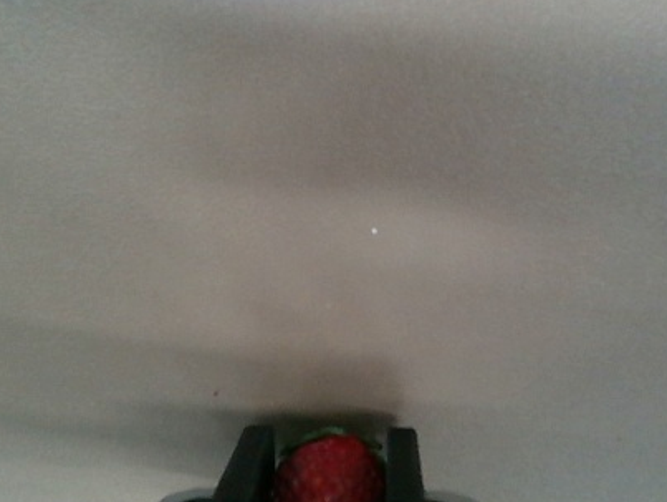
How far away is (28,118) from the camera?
0.132m

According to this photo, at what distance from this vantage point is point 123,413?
0.162 m

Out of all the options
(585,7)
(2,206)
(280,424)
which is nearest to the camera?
(585,7)

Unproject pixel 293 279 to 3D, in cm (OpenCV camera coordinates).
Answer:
(-0.9, 0.6, 14.4)

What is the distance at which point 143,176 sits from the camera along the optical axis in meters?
0.136

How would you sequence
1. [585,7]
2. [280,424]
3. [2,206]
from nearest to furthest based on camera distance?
[585,7] → [2,206] → [280,424]

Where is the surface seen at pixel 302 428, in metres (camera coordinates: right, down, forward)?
(-0.008, 0.044, 0.161)

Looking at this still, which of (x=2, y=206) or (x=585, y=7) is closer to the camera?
(x=585, y=7)

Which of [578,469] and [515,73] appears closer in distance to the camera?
[515,73]

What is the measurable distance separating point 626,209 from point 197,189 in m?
0.092

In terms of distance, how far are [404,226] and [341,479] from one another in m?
0.057

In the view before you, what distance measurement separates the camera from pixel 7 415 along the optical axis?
0.163 metres

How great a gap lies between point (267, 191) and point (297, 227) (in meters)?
0.010

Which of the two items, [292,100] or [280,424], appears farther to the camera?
[280,424]

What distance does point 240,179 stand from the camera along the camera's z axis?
135 millimetres

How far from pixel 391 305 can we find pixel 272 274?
0.028 meters

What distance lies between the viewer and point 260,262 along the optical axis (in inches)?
5.62

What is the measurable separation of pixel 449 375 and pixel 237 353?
0.051m

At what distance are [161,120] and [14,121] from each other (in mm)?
30

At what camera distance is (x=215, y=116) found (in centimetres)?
13.0

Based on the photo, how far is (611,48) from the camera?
12.0cm

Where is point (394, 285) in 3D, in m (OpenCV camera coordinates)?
(0.014, 0.008, 0.144)

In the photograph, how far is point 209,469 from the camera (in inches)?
6.62
